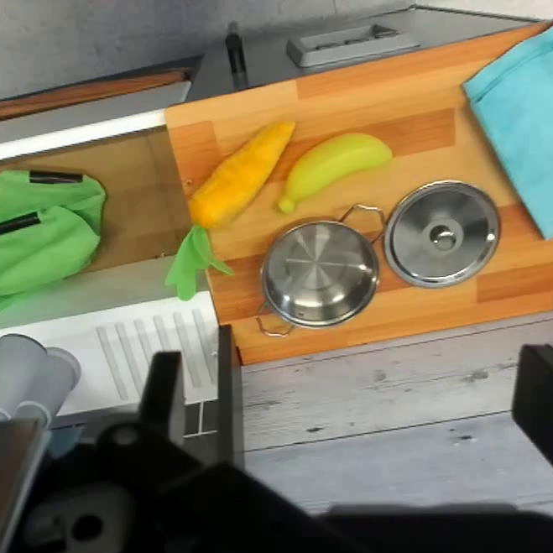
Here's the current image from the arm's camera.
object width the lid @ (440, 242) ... 9.3 cm
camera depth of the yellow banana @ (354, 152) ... 46.5 cm
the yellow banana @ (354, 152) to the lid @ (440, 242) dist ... 11.4 cm
